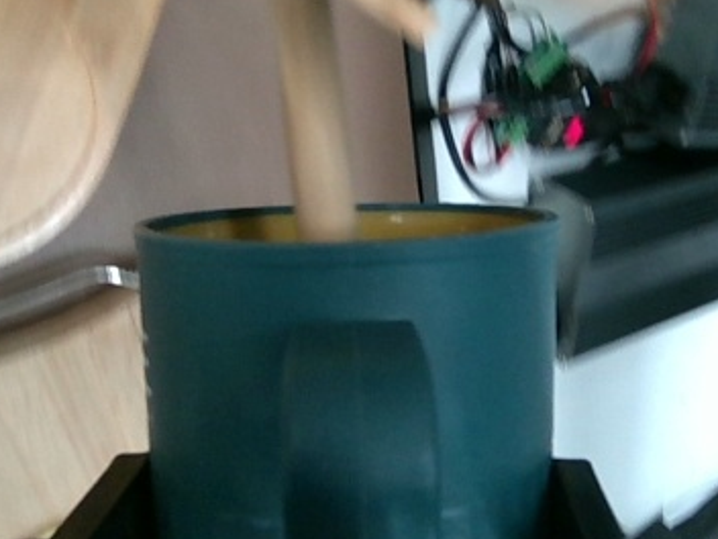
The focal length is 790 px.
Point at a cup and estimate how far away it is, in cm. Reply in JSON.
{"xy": [349, 413], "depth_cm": 9.6}
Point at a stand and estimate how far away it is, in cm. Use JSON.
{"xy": [317, 64], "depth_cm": 11.9}
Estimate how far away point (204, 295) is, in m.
0.113
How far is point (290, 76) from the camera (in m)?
0.119
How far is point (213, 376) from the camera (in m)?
0.114
